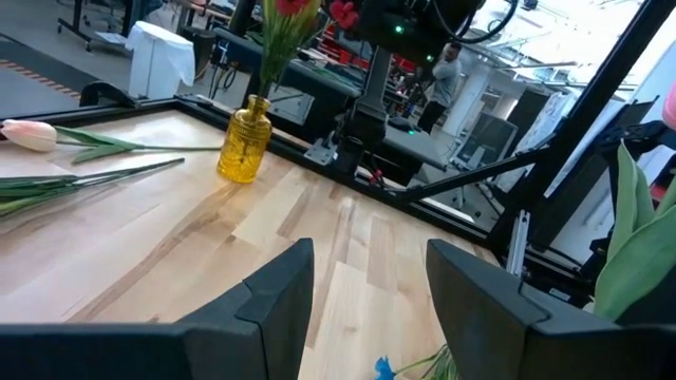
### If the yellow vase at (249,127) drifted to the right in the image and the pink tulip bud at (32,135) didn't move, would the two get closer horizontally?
No.

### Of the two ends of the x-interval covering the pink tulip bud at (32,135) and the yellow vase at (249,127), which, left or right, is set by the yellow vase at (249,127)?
Right.

